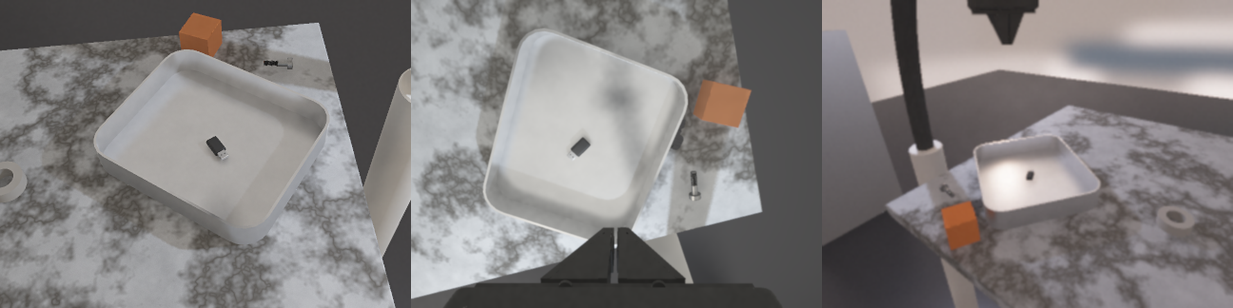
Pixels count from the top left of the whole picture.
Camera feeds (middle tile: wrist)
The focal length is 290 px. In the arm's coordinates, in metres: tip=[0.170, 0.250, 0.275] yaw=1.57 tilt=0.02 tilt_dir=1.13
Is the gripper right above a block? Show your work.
Block: pixel (721, 103)
Going straight down, the gripper lands at: (618, 125)
Offset right in the picture ≈ 0.136 m
Offset up in the picture ≈ 0.036 m
Picture right, in the arm's axes = (cos(yaw), sin(yaw)) = (cos(1.57), sin(1.57)) = (0.001, 1.000)
Picture up, in the arm's axes = (-sin(yaw), cos(yaw)) = (-1.000, 0.001)
Move = offset right · picture right + offset up · picture up = 0.136 · (0.001, 1.000) + 0.036 · (-1.000, 0.001) = (-0.036, 0.136) m
Goal = tip + move = (0.170, 0.250) + (-0.036, 0.136) = (0.134, 0.386) m
Distance to move = √((-0.036)² + 0.136²) = 0.141 m
Lined up (within 0.02 m)? 0.141 ≥ 0.02, so no
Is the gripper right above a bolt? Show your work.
Bolt: pixel (694, 187)
Going straight down, the gripper lands at: (618, 125)
Offset right in the picture ≈ 0.118 m
Offset up in the picture ≈ -0.100 m
Picture right, in the arm's axes = (cos(yaw), sin(yaw)) = (cos(1.57), sin(1.57)) = (0.001, 1.000)
Picture up, in the arm's axes = (-sin(yaw), cos(yaw)) = (-1.000, 0.001)
Move = offset right · picture right + offset up · picture up = 0.118 · (0.001, 1.000) + (-0.100) · (-1.000, 0.001) = (0.100, 0.118) m
Goal = tip + move = (0.170, 0.250) + (0.100, 0.118) = (0.270, 0.368) m
Distance to move = √(0.100² + 0.118²) = 0.155 m
Lined up (within 0.02 m)? 0.155 ≥ 0.02, so no
